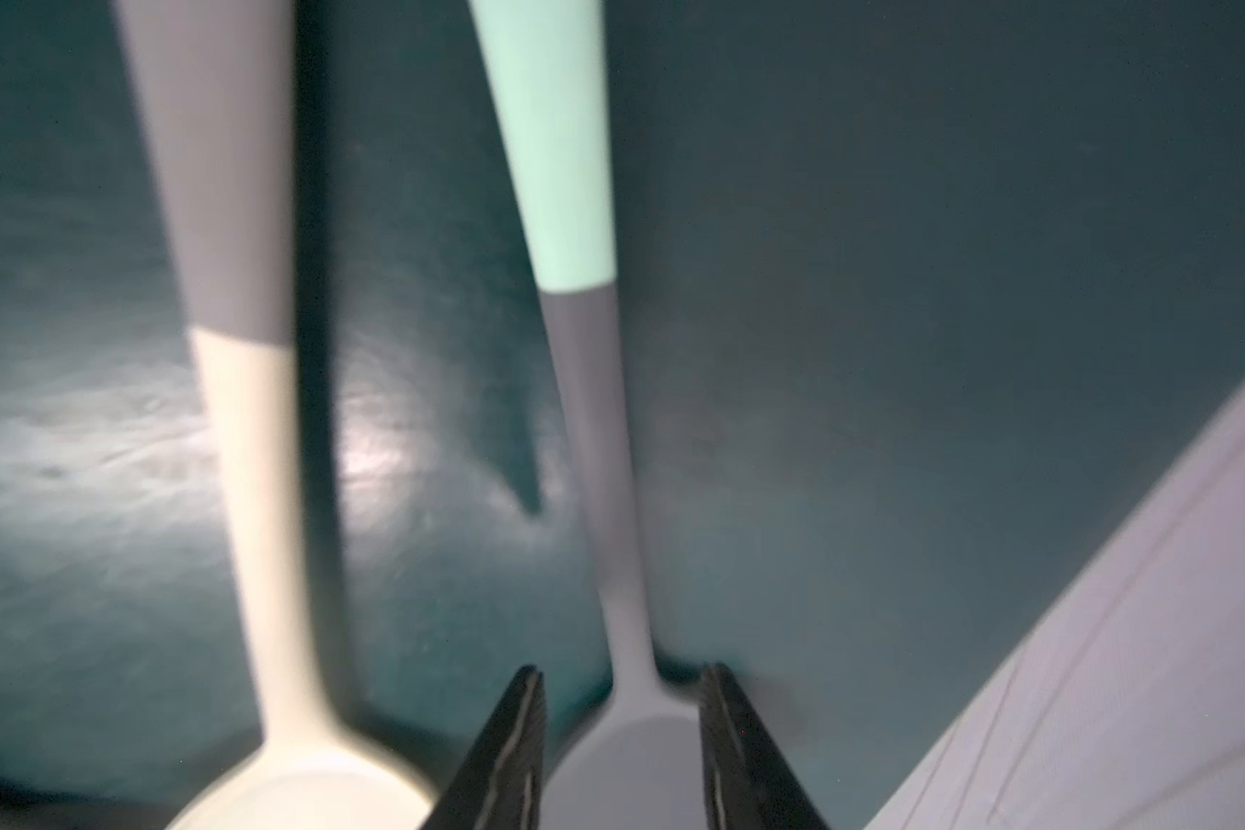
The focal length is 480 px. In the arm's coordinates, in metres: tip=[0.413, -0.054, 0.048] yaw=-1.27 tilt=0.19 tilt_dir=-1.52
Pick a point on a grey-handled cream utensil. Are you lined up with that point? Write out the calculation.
Grey-handled cream utensil: at (622, 793)
Going straight down, the gripper lands at: (597, 573)
Offset right in the picture: about 0.007 m
Offset up in the picture: about -0.093 m
Picture right, in the arm's axes = (cos(yaw), sin(yaw)) = (cos(-1.27), sin(-1.27)) = (0.296, -0.955)
Picture up, in the arm's axes = (-sin(yaw), cos(yaw)) = (0.955, 0.296)
Move = offset right * picture right + offset up * picture up = 0.007 * (0.296, -0.955) + (-0.093) * (0.955, 0.296) = (-0.087, -0.034) m
Target = tip + move = (0.413, -0.054) + (-0.087, -0.034) = (0.326, -0.088) m
Distance to move = sqrt((-0.087)^2 + (-0.034)^2) = 0.093 m
Lined up (within 0.02 m)? 0.093 >= 0.02, so no
